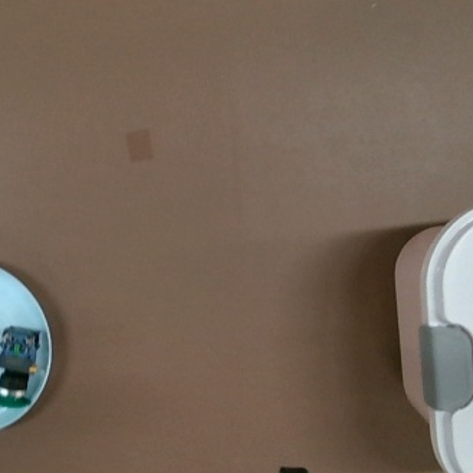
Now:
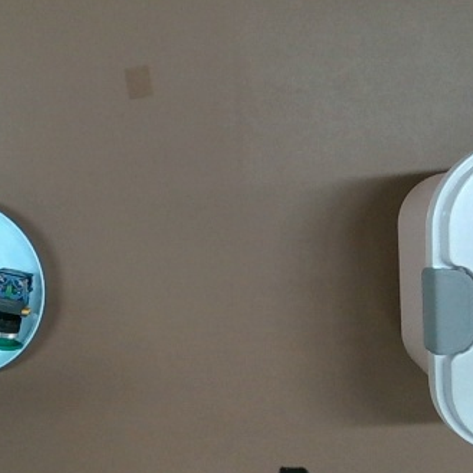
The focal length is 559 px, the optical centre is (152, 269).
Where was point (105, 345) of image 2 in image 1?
[112, 400]
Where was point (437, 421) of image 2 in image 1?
[439, 472]
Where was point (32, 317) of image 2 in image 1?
[39, 374]
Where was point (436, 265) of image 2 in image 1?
[432, 322]
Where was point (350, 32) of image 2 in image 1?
[340, 93]
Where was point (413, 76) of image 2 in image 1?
[403, 134]
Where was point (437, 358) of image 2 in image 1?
[438, 414]
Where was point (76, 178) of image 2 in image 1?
[81, 238]
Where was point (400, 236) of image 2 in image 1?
[397, 288]
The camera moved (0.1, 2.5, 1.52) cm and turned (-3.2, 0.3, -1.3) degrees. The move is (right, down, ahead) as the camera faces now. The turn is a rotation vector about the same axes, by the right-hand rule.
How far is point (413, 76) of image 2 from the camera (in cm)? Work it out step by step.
In image 1: (403, 134)
Lens distortion: small
Without the rotation = (403, 134) rotated by (3.2, -0.3, 1.3) degrees = (407, 107)
Parallax in y = 107 − 76 = 31 px
Pixels from centre = 107 − 269 = -162 px
Depth = (focal length × move down − pixels from centre × move ahead) / parallax = (559 × 2.5 − (-162) × 1.52) / 31 = (1397.5 − (-246.24)) / 31 = 1643.74 / 31 = 53.0 cm
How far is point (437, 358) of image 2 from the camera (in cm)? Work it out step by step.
In image 1: (438, 414)
Lens distortion: small
Without the rotation = (438, 414) rotated by (3.2, -0.3, 1.3) degrees = (428, 387)
Parallax in y = 387 − 358 = 29 px
Pixels from centre = 387 − 269 = 118 px
Depth = (focal length × move down − pixels from centre × move ahead) / parallax = (559 × 2.5 − 118 × 1.52) / 29 = (1397.5 − 179.36) / 29 = 1218.14 / 29 = 42.0 cm
